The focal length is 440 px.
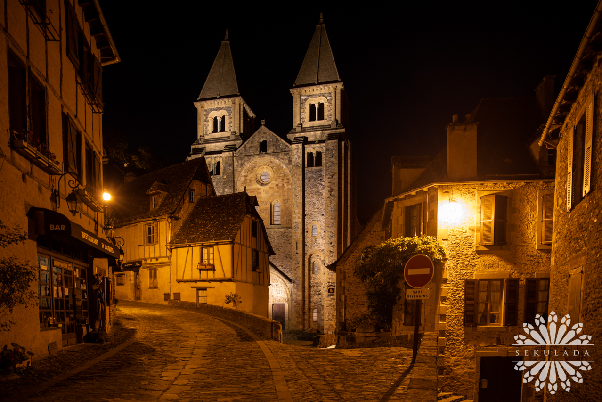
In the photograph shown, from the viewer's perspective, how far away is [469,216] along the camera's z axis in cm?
1412

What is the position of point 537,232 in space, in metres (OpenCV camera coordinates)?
(7.35, 0.98, 13.77)

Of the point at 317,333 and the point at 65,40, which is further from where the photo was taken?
the point at 317,333

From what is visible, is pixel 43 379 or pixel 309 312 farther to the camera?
pixel 309 312

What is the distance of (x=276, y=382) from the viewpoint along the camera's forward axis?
22.5ft

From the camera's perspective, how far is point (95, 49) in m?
13.1

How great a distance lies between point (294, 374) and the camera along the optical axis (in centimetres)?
750

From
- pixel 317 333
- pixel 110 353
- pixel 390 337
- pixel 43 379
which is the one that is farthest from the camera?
pixel 317 333

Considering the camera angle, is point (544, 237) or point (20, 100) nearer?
point (20, 100)

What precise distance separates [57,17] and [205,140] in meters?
39.7

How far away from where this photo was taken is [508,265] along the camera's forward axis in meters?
13.9

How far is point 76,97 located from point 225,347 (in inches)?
282

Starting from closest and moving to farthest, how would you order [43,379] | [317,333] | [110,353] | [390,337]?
[43,379] → [110,353] → [390,337] → [317,333]

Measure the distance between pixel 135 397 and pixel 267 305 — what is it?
79.7 feet

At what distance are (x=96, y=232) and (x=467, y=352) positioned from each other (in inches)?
463

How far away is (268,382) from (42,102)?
6742 mm

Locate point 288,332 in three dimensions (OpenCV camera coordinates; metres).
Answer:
(-1.09, 11.91, 40.25)

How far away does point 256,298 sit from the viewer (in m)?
27.8

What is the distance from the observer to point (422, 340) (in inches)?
396

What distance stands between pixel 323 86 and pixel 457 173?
3243 centimetres

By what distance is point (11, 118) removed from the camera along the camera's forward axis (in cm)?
714

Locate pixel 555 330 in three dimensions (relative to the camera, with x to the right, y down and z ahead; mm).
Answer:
(5302, 2703, 9234)

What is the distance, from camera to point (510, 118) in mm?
16672
